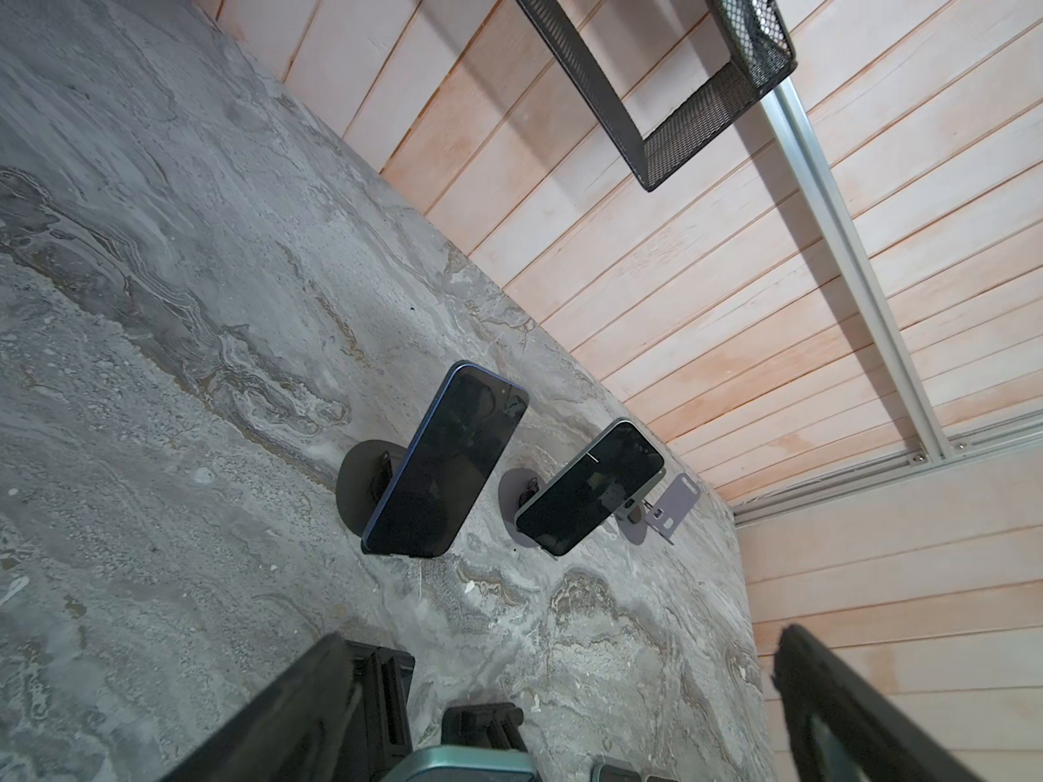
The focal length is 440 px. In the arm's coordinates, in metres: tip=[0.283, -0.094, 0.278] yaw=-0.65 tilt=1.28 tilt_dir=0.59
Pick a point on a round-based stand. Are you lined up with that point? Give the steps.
Round-based stand: at (362, 480)
Spot straight below the gripper: (210, 720)
Gap right in the image ≈ 0.040 m
Gap up in the image ≈ 0.150 m
Image right, in the arm's axes = (cos(yaw), sin(yaw)) = (cos(-0.65), sin(-0.65)) = (0.796, -0.605)
Image up, in the arm's axes = (-sin(yaw), cos(yaw)) = (0.605, 0.796)
Move = gap right * image right + gap up * image up = 0.040 * (0.796, -0.605) + 0.150 * (0.605, 0.796) = (0.123, 0.095) m
Target = tip + move = (0.283, -0.094) + (0.123, 0.095) = (0.406, 0.001) m
Length of the move = sqrt(0.123^2 + 0.095^2) = 0.155 m
Lined up (within 0.02 m)? 0.155 >= 0.02, so no
